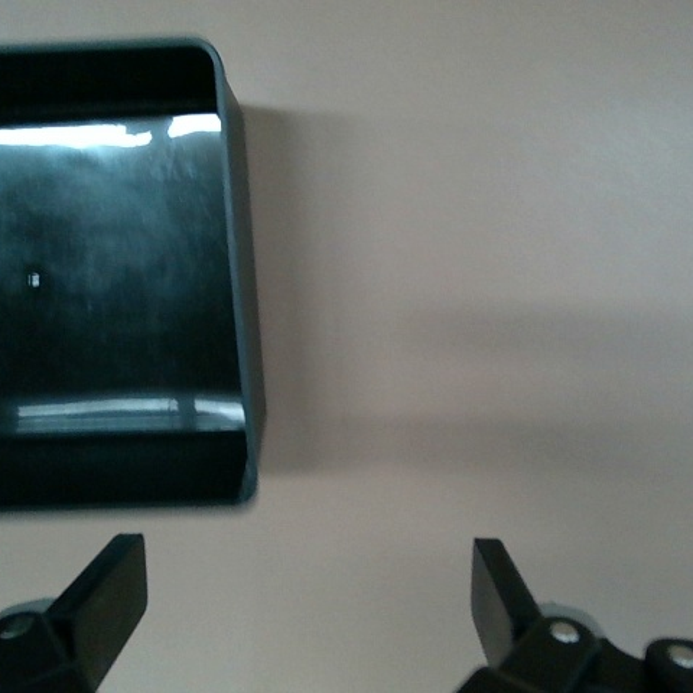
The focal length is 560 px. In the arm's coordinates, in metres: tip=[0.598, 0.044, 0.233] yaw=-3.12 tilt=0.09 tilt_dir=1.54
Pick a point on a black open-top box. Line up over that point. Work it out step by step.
Black open-top box: at (59, 275)
Going straight down, the gripper lands at: (334, 362)
Offset right in the image ≈ -0.189 m
Offset up in the image ≈ 0.065 m
Image right, in the arm's axes = (cos(yaw), sin(yaw)) = (cos(-3.12), sin(-3.12)) = (-1.000, -0.022)
Image up, in the arm's axes = (-sin(yaw), cos(yaw)) = (0.022, -1.000)
Move = offset right × image right + offset up × image up = -0.189 × (-1.000, -0.022) + 0.065 × (0.022, -1.000) = (0.190, -0.061) m
New position = tip + move = (0.598, 0.044) + (0.190, -0.061) = (0.788, -0.017) m
Distance to move = √(0.190² + (-0.061)²) = 0.200 m
Already lined up (within 0.02 m)? 0.200 ≥ 0.02, so no
